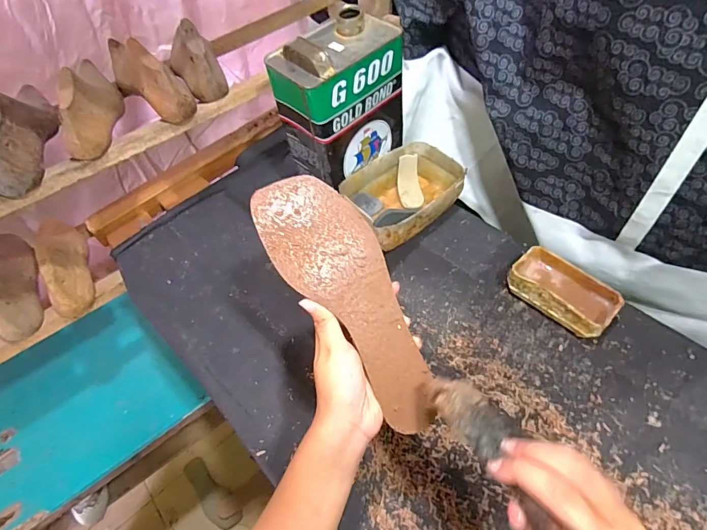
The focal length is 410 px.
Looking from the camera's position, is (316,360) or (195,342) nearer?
(316,360)

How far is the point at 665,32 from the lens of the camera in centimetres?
45.8

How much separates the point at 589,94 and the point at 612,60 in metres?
0.071

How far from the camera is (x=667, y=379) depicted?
0.475m

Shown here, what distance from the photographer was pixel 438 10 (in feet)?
2.344

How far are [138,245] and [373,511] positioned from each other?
542 mm

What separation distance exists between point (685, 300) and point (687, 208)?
0.203 meters

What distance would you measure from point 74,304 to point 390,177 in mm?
529

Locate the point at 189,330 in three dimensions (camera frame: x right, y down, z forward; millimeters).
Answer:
(-227, 91, 563)

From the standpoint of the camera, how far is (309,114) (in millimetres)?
525

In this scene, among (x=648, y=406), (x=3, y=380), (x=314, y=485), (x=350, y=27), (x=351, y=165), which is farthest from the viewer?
(x=3, y=380)

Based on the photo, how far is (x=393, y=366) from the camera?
0.342 metres

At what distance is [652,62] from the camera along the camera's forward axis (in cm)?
48.1

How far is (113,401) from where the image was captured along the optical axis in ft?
2.636

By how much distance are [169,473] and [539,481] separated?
136.4 centimetres

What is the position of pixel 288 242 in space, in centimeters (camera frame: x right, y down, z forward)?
(-5.5, -1.9, 34.2)

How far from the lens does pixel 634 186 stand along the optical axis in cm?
57.9

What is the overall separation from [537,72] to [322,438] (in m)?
0.608

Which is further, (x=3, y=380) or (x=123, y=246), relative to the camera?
(x=3, y=380)

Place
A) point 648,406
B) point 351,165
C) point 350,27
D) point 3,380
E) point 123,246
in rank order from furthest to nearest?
point 3,380 > point 123,246 > point 351,165 > point 350,27 > point 648,406

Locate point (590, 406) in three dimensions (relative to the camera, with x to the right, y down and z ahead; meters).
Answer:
(0.280, 0.167, 0.481)

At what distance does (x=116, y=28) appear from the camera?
93.1 cm

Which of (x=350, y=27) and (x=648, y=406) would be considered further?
(x=350, y=27)
